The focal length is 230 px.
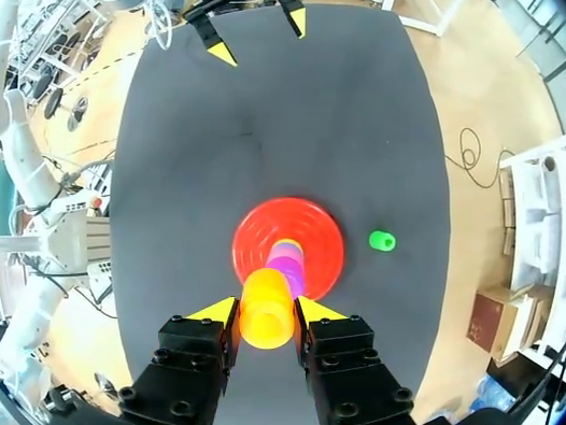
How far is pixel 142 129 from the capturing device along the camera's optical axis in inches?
15.59

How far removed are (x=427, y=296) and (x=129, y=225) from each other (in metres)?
0.58

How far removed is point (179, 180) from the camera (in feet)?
1.24

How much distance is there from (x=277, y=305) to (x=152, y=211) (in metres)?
0.38

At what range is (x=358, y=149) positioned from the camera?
13.51 inches

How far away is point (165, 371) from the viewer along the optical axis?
0.06 meters

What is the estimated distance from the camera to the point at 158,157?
0.39 meters

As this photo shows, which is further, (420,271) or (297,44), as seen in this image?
(297,44)

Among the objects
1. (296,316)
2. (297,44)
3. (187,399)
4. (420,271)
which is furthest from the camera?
(297,44)

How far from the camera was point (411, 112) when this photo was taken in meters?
0.33

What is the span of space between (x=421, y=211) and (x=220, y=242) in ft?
1.11

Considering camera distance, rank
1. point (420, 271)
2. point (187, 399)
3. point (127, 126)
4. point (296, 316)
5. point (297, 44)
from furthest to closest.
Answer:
point (127, 126) > point (297, 44) > point (420, 271) > point (296, 316) > point (187, 399)

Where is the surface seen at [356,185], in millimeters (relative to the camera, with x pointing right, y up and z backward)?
(115, 42, -342)

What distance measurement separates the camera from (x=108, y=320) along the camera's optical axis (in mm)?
1157

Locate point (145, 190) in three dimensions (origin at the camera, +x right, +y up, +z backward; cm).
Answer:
(-26.8, 4.4, -38.8)

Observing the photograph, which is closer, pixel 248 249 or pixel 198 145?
pixel 248 249

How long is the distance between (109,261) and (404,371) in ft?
2.73

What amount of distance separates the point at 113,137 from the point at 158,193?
163.2 cm

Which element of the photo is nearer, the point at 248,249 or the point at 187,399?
the point at 187,399

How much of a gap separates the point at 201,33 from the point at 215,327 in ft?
0.96

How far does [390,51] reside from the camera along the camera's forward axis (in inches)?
13.33

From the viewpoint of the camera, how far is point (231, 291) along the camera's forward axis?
0.36 metres

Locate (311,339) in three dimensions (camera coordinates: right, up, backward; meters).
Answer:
(0.012, -0.052, -0.082)
